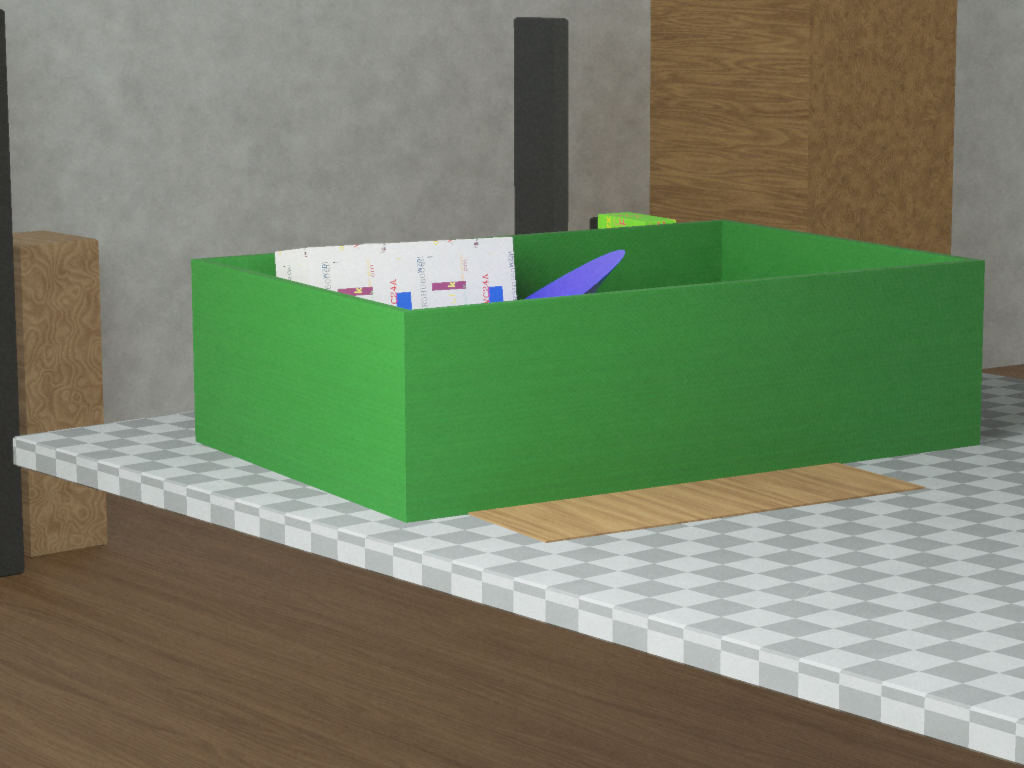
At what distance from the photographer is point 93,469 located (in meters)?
2.394

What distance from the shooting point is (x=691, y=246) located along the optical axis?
2719 mm

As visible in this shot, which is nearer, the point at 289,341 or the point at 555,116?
the point at 289,341

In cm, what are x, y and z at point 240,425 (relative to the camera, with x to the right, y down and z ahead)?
(-24.2, 3.7, 238.4)

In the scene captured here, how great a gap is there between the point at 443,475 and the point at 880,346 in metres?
0.452

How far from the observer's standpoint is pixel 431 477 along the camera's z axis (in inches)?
84.26

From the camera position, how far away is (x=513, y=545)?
6.746 ft

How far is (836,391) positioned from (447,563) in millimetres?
487

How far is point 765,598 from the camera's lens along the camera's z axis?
1893 mm

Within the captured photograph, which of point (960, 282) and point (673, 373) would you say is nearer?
point (673, 373)

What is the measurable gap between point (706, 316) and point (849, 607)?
45.2 cm

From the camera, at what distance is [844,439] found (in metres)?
2.357

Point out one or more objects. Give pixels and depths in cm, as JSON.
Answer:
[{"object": "box", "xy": [409, 271], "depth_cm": 243.9}]

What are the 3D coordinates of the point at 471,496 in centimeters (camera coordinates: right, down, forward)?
(-3.3, 9.1, 216.3)

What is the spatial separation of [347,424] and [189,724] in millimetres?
1640

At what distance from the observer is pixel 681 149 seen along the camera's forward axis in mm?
5577

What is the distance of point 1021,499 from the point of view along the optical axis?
2213 mm
